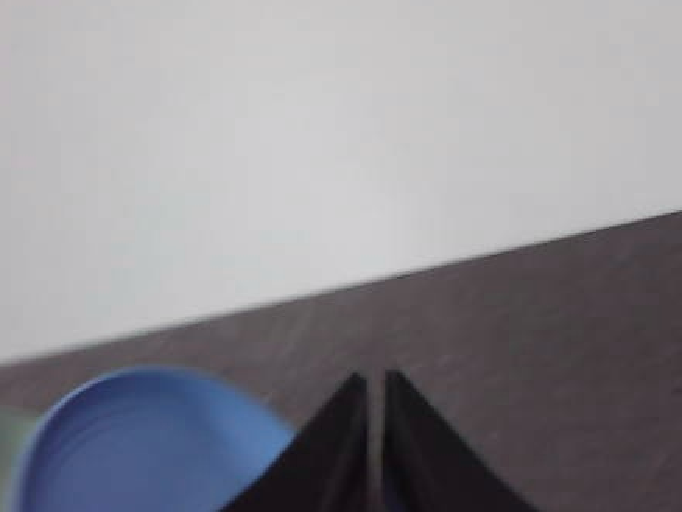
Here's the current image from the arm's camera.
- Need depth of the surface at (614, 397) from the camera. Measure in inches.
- around 19 in
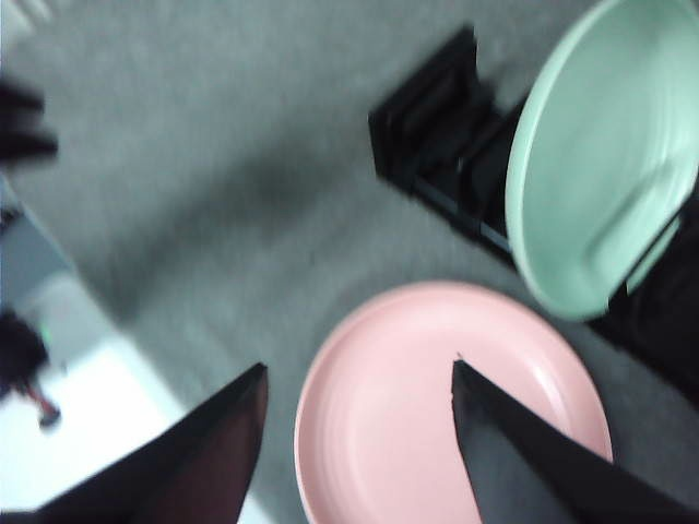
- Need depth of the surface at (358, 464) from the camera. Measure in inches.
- around 13 in
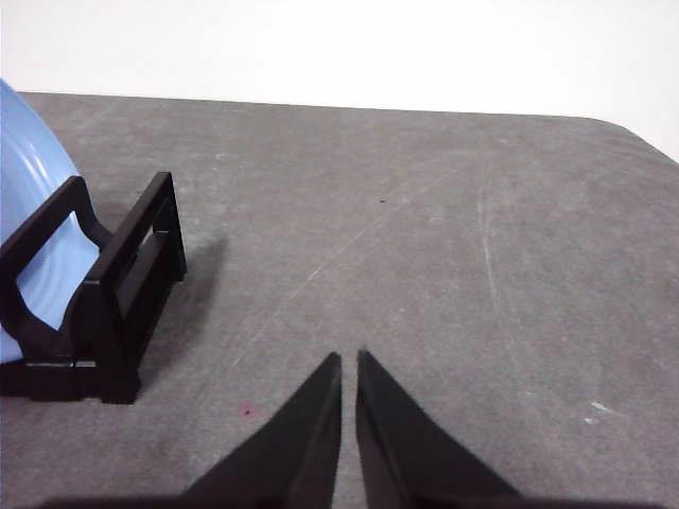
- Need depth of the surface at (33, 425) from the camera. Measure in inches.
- around 9 in
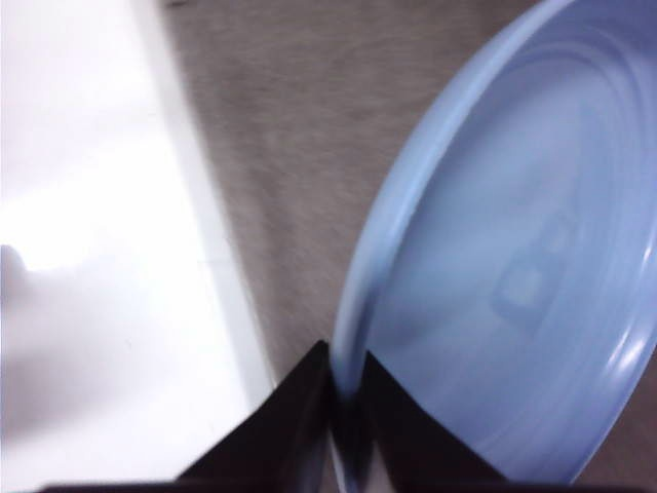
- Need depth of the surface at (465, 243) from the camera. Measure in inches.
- around 6 in
